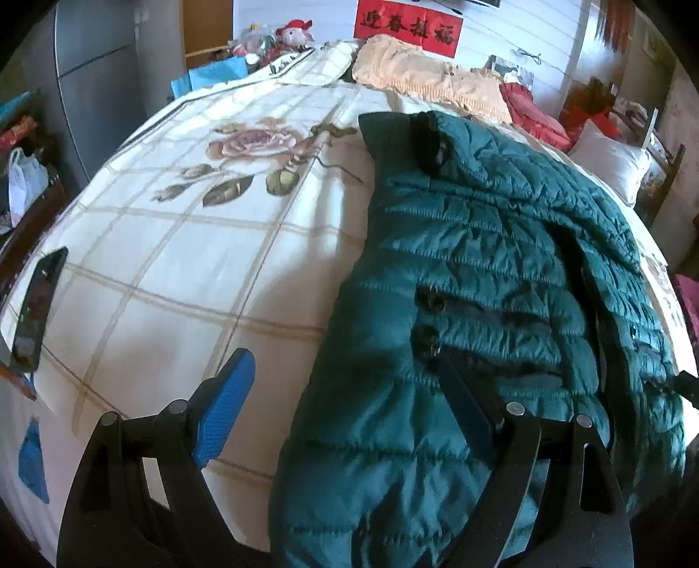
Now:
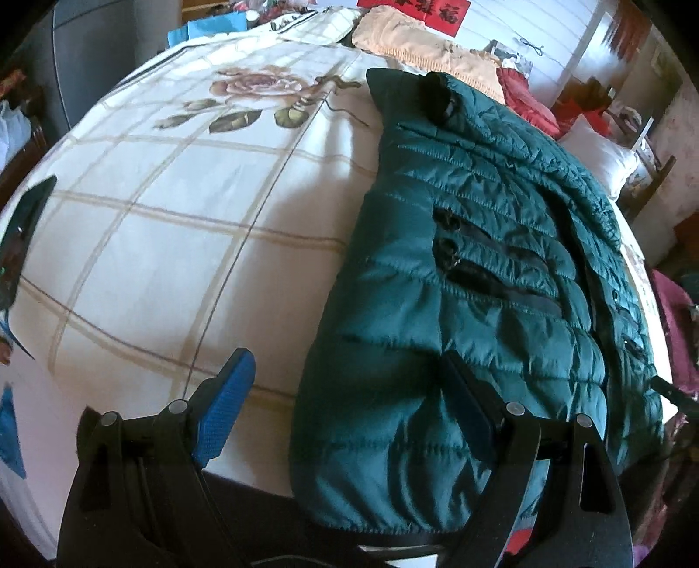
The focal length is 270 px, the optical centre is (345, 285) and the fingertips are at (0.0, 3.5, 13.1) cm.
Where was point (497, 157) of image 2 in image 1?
[498, 200]
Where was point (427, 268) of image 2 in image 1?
[401, 363]
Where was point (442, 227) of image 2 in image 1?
[424, 311]
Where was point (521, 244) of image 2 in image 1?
[521, 307]
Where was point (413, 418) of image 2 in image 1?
[377, 509]
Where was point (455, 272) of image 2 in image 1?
[435, 362]
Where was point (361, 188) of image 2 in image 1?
[347, 264]
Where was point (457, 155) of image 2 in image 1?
[452, 207]
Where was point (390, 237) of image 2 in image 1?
[360, 336]
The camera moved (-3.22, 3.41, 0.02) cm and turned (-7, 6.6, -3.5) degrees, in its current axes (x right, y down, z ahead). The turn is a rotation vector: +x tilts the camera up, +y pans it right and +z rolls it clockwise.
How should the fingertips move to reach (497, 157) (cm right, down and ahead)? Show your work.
Match in image 1: (498, 200)
Lens distortion: too large to triangulate
Depth ≈ 23.5 cm
Right of the camera ≈ 16.6 cm
Down from the camera ≈ -14.0 cm
From the fingertips = (right, down, depth) − fingertips = (16.6, -14.0, 23.5) − (0.0, 3.5, 13.1) = (16.6, -17.5, 10.4) cm
If I closed now, would that point be between the fingertips? no
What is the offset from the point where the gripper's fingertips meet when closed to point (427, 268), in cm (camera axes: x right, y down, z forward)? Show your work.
Match in image 1: (401, 363)
Lens distortion: small
With the camera's turn undone = (401, 363) rotated by (7, -6.6, 3.5) degrees = (364, 330)
Disparity in x = 364 − 427 = -63 px
Pixels from centre = 364 − 345 = 19 px
Depth = (focal length × move right − pixels from centre × move ahead) / disparity = (270 × (-3.22) − 19 × 0.02) / (-63) = (-869.4 − 0.38) / (-63) = -869.78 / (-63) = 13.8 cm
Right of the camera = (x − centre x) × depth / focal length = (427 − 345) × 13.8 / 270 = 4.2 cm
Down from the camera = (y − centre y) × depth / focal length = (268 − 285) × 13.8 / 270 = -0.9 cm
From the fingertips = (right, down, depth) − fingertips = (4.2, -0.9, 13.8) − (0.0, 3.5, 13.1) = (4.2, -4.4, 0.7) cm
If I closed now, would that point be between the fingertips? no
